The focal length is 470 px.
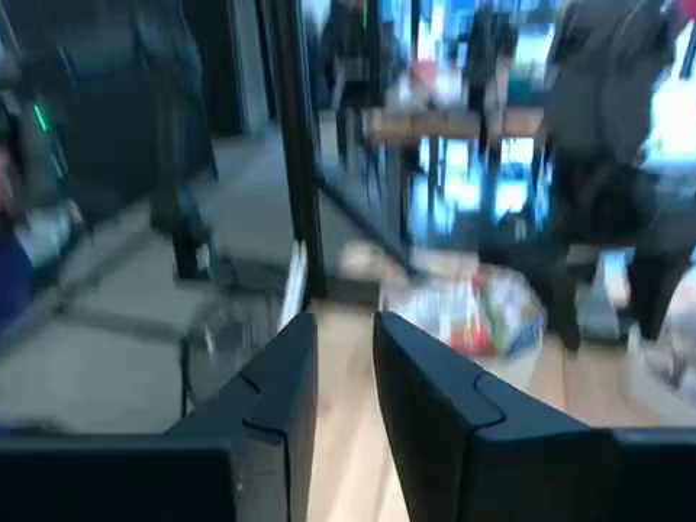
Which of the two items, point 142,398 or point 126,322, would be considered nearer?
point 142,398

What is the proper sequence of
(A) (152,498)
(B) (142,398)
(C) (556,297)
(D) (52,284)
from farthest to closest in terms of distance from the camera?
(D) (52,284)
(B) (142,398)
(C) (556,297)
(A) (152,498)

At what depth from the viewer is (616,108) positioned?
0.32 meters

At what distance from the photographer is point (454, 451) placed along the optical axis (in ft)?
0.21

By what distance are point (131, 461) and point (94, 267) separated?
9.765 ft

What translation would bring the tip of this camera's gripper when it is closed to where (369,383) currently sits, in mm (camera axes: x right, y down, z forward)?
(25, 145, 526)

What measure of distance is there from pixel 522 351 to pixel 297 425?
0.56 m

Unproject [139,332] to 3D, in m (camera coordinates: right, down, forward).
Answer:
(-0.965, 0.332, 2.117)

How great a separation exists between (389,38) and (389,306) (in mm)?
1831

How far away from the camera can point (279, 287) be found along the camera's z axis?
32.15 inches

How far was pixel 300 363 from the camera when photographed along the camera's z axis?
0.08 m

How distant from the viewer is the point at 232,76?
3.69m

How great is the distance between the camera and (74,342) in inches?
81.40

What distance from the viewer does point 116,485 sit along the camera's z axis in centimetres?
3.3

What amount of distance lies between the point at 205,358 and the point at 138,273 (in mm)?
1360

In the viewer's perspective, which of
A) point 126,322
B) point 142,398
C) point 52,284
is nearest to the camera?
point 142,398

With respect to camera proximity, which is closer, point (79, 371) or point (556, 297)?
point (556, 297)

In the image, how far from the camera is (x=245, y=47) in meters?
3.76

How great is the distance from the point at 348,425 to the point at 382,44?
1.94m

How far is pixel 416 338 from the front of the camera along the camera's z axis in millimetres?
91

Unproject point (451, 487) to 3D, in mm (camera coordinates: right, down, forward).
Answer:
(14, 31, 66)

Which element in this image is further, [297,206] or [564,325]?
[297,206]

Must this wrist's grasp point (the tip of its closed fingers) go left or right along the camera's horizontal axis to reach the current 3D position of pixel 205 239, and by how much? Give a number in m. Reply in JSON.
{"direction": "left", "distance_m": 0.268}

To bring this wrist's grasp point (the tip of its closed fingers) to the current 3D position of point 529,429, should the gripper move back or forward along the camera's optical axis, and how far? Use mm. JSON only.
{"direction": "back", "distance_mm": 50}

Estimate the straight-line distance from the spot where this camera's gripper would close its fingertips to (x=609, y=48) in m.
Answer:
0.30

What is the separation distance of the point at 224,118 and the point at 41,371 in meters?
2.58

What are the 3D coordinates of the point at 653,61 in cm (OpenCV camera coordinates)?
(19.9, -13.1, 32.3)
